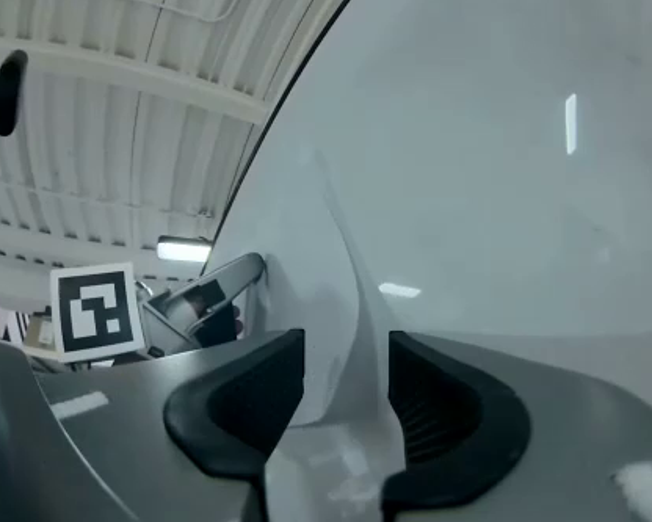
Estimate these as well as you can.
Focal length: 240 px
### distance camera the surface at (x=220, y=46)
34.9 inches

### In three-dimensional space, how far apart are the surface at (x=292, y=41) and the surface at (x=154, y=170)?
47.1 inches

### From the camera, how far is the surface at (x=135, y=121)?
40.9 inches

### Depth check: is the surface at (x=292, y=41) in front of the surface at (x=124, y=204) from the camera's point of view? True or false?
true

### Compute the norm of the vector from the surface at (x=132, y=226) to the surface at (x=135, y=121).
34.0 inches

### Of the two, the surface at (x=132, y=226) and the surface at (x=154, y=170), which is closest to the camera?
the surface at (x=154, y=170)

